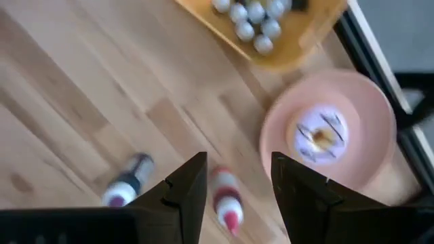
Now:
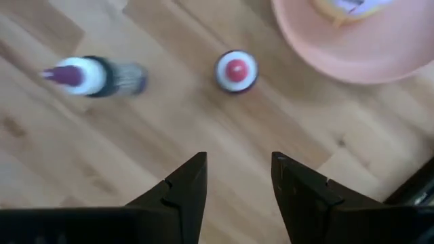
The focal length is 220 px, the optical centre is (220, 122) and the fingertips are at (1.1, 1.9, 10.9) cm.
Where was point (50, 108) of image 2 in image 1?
[61, 174]
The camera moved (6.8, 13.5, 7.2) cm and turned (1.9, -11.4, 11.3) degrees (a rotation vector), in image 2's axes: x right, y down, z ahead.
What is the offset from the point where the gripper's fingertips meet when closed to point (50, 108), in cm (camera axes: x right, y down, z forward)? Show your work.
Same point in image 1: (61, 174)
Lens distortion: small
Without the rotation = (61, 174) rotated by (-1.9, 11.4, -11.3) degrees = (131, 199)
Disparity in y = 199 − 108 = 91 px
Pixels from centre = 199 − 122 = 77 px
Depth = (focal length × move down − pixels from centre × move ahead) ÷ disparity = (220 × 13.5 − 77 × 7.2) ÷ 91 = (2970 − 554.4) ÷ 91 = 2415.6 ÷ 91 = 26.5 cm
Right of the camera ≈ -20.7 cm
Down from the camera ≈ -1.7 cm
Offset = (right, down, depth) − fingertips = (-20.7, -1.7, 26.5) − (1.1, 1.9, 10.9) = (-21.8, -3.6, 15.6) cm
Between the fingers? no
